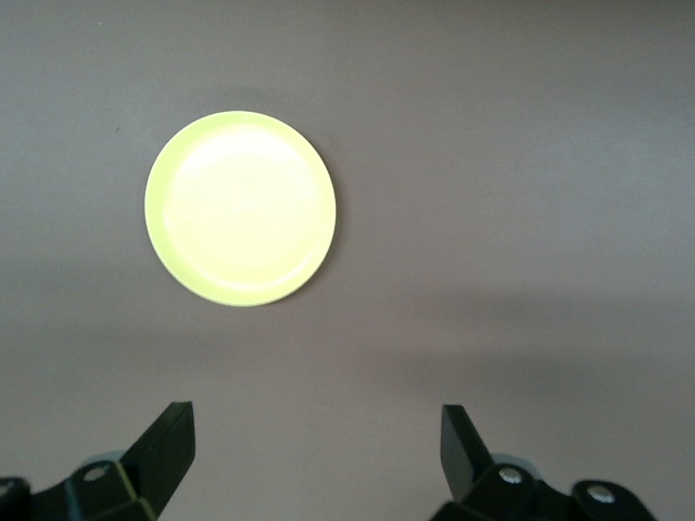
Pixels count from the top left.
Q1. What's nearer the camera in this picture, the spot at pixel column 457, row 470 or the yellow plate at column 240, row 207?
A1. The spot at pixel column 457, row 470.

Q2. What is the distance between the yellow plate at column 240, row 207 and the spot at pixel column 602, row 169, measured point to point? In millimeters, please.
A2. About 349 millimeters, straight-line.

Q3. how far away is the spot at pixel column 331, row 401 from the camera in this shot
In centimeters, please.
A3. I'd say 43.4 centimeters.

